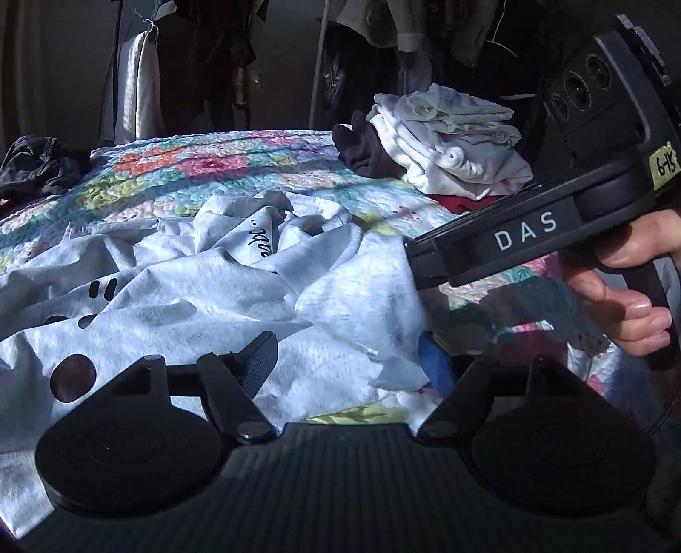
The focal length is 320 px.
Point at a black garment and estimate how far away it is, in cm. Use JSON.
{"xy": [360, 148], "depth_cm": 62.8}
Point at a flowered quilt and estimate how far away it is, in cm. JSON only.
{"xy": [526, 314], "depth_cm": 34.4}
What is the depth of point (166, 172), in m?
0.52
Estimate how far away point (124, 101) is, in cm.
75.6
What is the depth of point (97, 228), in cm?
29.9
